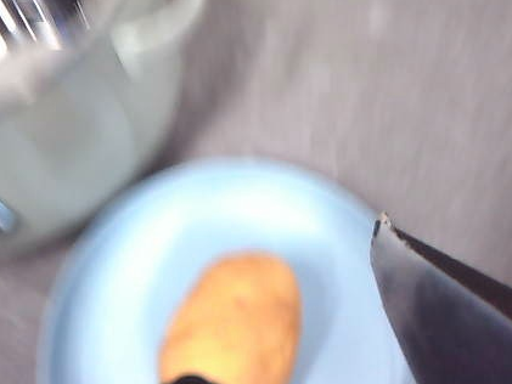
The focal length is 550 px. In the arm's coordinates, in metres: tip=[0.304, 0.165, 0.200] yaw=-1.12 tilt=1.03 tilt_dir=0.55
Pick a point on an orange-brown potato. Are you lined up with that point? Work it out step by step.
Orange-brown potato: pixel (234, 334)
Where the gripper would land if lowered vertically: (225, 371)
Offset right in the image ~ 0.005 m
Offset up in the image ~ 0.014 m
Image right, in the arm's axes = (cos(yaw), sin(yaw)) = (cos(-1.12), sin(-1.12)) = (0.436, -0.900)
Image up, in the arm's axes = (-sin(yaw), cos(yaw)) = (0.900, 0.436)
Move = offset right * image right + offset up * image up = 0.005 * (0.436, -0.900) + 0.014 * (0.900, 0.436) = (0.015, 0.002) m
Target = tip + move = (0.304, 0.165) + (0.015, 0.002) = (0.319, 0.167) m
Length of the move = sqrt(0.015**2 + 0.002**2) = 0.015 m
Lined up (within 0.02 m)? 0.015 < 0.02, so yes
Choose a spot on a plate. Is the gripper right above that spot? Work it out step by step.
Plate: pixel (130, 271)
Where the gripper would land if lowered vertically: (225, 371)
Offset right in the image ~ -0.056 m
Offset up in the image ~ 0.067 m
Image right, in the arm's axes = (cos(yaw), sin(yaw)) = (cos(-1.12), sin(-1.12)) = (0.436, -0.900)
Image up, in the arm's axes = (-sin(yaw), cos(yaw)) = (0.900, 0.436)
Move = offset right * image right + offset up * image up = -0.056 * (0.436, -0.900) + 0.067 * (0.900, 0.436) = (0.036, 0.080) m
Target = tip + move = (0.304, 0.165) + (0.036, 0.080) = (0.340, 0.245) m
Length of the move = sqrt(0.036**2 + 0.080**2) = 0.088 m
Lined up (within 0.02 m)? 0.088 >= 0.02, so no
